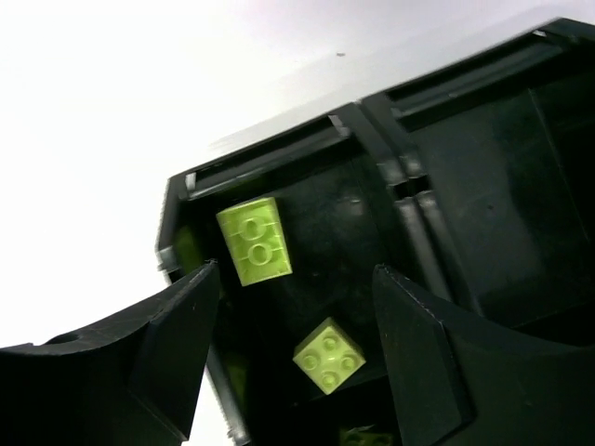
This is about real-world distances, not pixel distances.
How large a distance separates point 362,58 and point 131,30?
0.157 m

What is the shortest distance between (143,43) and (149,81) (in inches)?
1.03

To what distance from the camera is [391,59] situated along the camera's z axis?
238 mm

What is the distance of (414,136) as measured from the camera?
236 mm

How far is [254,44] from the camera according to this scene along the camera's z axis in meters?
0.242

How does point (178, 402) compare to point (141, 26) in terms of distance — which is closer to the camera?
point (178, 402)

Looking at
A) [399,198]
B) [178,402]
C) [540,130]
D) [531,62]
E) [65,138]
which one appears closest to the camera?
[178,402]

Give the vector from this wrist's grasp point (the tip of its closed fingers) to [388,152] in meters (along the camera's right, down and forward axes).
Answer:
(0.042, -0.052, 0.016)

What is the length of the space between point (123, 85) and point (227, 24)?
0.082m

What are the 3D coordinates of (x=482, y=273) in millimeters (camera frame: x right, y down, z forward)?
(122, 34, 236)

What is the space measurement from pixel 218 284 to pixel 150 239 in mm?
120

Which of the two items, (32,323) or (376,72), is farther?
(32,323)

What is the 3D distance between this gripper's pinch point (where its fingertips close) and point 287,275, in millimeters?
94

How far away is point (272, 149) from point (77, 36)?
167 millimetres

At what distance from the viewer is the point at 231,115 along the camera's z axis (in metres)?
0.245

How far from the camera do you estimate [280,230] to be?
22.3 cm

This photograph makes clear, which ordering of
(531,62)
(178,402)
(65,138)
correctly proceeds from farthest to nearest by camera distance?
(65,138), (531,62), (178,402)

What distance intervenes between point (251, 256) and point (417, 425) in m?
0.142

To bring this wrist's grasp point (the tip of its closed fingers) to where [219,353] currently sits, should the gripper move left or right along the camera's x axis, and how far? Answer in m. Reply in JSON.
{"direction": "left", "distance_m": 0.036}

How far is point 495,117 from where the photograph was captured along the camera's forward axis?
23.2 centimetres

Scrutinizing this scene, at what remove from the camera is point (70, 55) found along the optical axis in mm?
250

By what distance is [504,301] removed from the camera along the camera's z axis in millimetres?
235

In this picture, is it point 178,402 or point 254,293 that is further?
point 254,293

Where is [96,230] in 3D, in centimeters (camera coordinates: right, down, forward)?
(-13.8, 0.7, 25.4)

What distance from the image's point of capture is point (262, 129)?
24.4 centimetres

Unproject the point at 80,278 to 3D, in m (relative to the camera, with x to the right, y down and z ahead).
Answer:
(-0.151, 0.040, 0.256)

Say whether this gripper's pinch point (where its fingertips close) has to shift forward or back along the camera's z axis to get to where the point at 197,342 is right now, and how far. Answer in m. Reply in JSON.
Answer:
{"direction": "back", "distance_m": 0.028}
